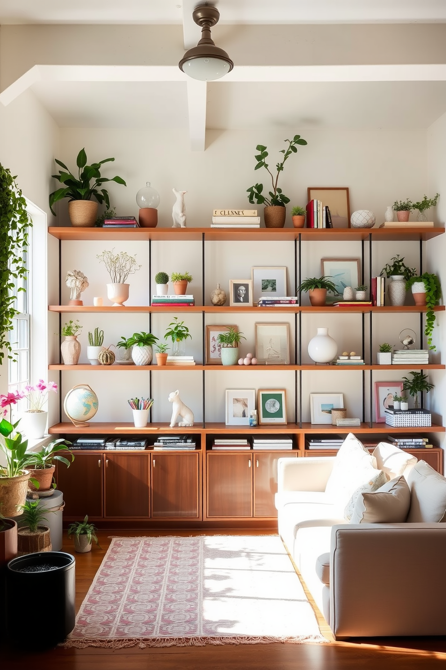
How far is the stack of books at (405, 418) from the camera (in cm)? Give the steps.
Opposite edges: (385, 418), (431, 418)
Physical size ~ 37.5 cm
Size in pixels = 431 - 385 = 46 px
Focal length ~ 560 px
Distance = focal length * physical size / size in pixels = 560 * 37.5 / 46 = 456.5 cm
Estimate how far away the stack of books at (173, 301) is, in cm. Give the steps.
Opposite edges: (151, 300), (194, 300)
Physical size ~ 35.8 cm
Size in pixels = 194 - 151 = 43 px
Distance = focal length * physical size / size in pixels = 560 * 35.8 / 43 = 466.2 cm
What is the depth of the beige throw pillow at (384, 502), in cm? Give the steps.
Opposite edges: (355, 504), (410, 504)
Physical size ~ 28.6 cm
Size in pixels = 410 - 355 = 55 px
Distance = focal length * physical size / size in pixels = 560 * 28.6 / 55 = 291.2 cm
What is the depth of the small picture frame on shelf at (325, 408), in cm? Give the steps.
Opposite edges: (310, 407), (343, 407)
Physical size ~ 29.2 cm
Size in pixels = 343 - 310 = 33 px
Distance = focal length * physical size / size in pixels = 560 * 29.2 / 33 = 495.5 cm
